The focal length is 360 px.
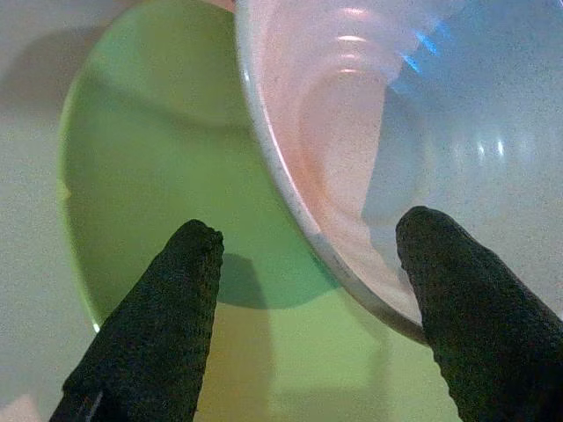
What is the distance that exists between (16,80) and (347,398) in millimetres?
165

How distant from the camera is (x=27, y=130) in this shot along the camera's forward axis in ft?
0.384

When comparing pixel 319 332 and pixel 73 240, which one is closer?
pixel 73 240

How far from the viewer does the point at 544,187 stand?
0.149 m

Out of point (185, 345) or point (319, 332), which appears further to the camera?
point (319, 332)

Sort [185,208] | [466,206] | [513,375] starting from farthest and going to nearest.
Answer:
1. [466,206]
2. [185,208]
3. [513,375]

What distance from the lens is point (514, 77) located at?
15.4 centimetres

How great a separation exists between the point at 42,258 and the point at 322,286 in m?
0.094

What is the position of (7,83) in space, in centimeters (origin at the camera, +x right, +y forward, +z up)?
(-9.8, 12.4, 4.7)

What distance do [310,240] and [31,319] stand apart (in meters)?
0.081

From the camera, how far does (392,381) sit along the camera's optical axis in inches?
5.29

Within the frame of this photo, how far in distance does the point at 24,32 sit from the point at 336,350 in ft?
0.575

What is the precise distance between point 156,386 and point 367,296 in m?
0.048

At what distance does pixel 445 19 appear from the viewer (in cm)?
14.8

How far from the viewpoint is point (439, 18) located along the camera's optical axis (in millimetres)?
147

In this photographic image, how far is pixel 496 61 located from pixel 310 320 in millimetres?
139

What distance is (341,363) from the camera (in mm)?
130

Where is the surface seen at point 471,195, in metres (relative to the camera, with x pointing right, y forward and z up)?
(0.084, 0.156, 0.009)

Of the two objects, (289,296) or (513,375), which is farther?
(289,296)

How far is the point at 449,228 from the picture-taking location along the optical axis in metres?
0.088

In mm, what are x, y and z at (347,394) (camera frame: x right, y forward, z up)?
(23, 125, -64)

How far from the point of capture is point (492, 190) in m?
0.155

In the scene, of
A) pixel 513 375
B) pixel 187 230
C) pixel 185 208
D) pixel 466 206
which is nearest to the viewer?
pixel 513 375
